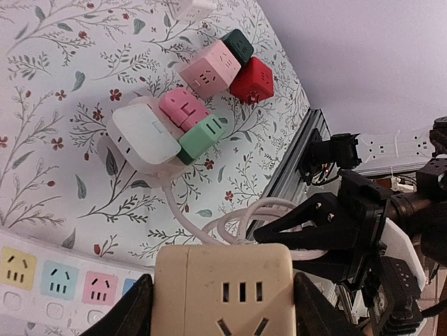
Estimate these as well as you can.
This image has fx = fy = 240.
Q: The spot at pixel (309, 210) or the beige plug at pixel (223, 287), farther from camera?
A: spot at pixel (309, 210)
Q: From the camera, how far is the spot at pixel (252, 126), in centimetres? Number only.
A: 45.5
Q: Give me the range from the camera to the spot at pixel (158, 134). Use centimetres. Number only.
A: 21.7
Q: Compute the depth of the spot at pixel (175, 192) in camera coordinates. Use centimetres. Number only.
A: 30.8
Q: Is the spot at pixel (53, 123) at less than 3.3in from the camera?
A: no
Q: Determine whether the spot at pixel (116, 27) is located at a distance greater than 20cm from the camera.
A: yes
